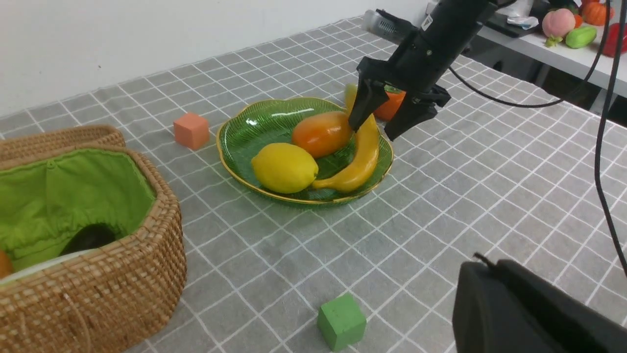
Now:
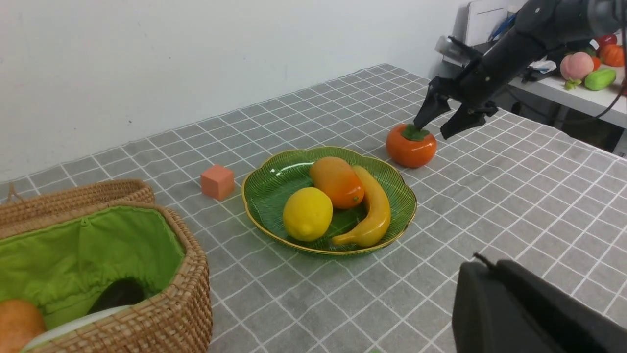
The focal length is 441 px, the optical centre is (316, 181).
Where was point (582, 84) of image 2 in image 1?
[562, 42]
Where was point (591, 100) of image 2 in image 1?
[571, 58]
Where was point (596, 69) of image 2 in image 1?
[577, 27]
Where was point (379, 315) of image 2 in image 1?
[353, 262]
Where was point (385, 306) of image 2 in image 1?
[359, 254]
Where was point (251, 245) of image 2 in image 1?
[226, 194]
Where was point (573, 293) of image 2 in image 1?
[542, 245]
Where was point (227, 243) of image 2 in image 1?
[201, 192]
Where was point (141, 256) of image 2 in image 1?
[112, 201]
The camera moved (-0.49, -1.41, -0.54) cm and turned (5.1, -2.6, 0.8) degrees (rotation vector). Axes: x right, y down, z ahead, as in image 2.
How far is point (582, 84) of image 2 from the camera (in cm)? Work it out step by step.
In image 1: (562, 42)
Lens distortion: small
Corrected for the turn = (562, 42) rotated by (-5.1, 2.6, -0.8) degrees = (581, 77)
Shift in y = 77 − 84 = -7 px, too small to triangulate
Depth ≈ 114.1 cm
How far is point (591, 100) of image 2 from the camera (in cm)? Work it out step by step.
In image 1: (571, 58)
Lens distortion: small
Corrected for the turn = (571, 58) rotated by (-5.1, 2.6, -0.8) degrees = (591, 93)
Shift in y = 93 − 100 = -7 px, too small to triangulate
Depth ≈ 107.8 cm
